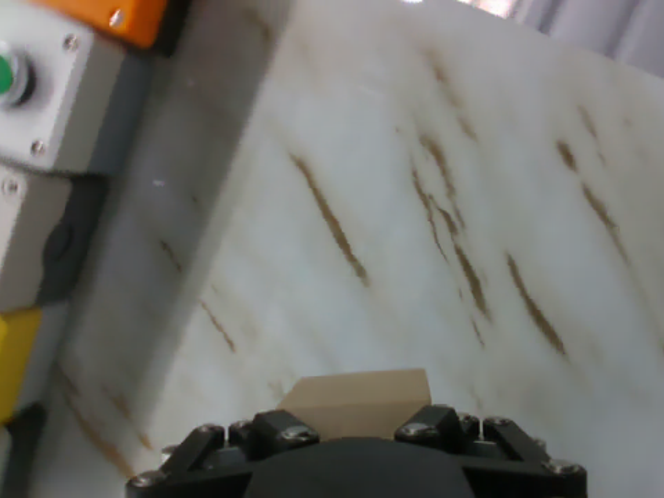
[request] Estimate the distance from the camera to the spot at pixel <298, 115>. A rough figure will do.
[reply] Roughly 37 centimetres
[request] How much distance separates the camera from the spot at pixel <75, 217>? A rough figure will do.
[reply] Roughly 36 centimetres
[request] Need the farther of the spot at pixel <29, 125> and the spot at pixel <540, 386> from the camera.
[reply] The spot at pixel <540, 386>
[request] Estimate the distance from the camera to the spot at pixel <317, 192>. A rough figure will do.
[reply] Roughly 37 centimetres
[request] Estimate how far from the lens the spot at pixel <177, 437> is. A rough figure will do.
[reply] Roughly 40 centimetres
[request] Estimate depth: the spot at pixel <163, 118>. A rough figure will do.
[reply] Roughly 38 centimetres
